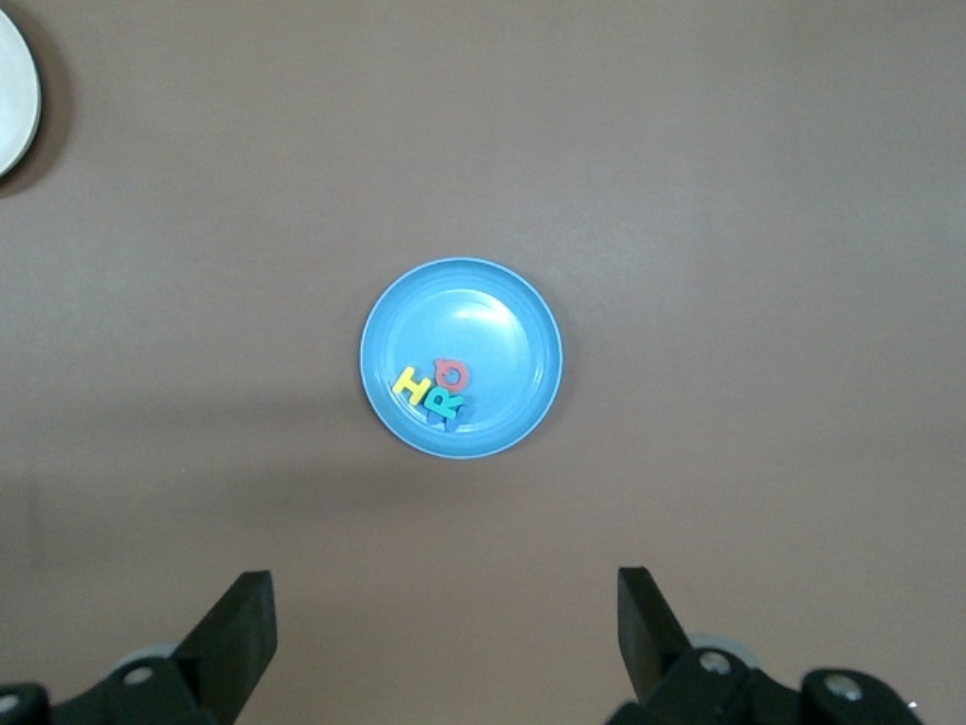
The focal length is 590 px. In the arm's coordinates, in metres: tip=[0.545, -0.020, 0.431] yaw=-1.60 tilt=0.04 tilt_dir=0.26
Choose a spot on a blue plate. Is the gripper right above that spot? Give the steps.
Blue plate: pixel (461, 354)
Spot straight below the gripper: (476, 389)
Gap right in the image: about -0.015 m
Gap up in the image: about 0.036 m
Image right, in the arm's axes = (cos(yaw), sin(yaw)) = (cos(-1.60), sin(-1.60)) = (-0.029, -1.000)
Image up, in the arm's axes = (-sin(yaw), cos(yaw)) = (1.000, -0.029)
Move = gap right * image right + gap up * image up = -0.015 * (-0.029, -1.000) + 0.036 * (1.000, -0.029) = (0.036, 0.014) m
New position = tip + move = (0.545, -0.020) + (0.036, 0.014) = (0.581, -0.006) m
Distance to move = sqrt(0.036^2 + 0.014^2) = 0.039 m
Lined up (within 0.02 m)? 0.039 >= 0.02, so no
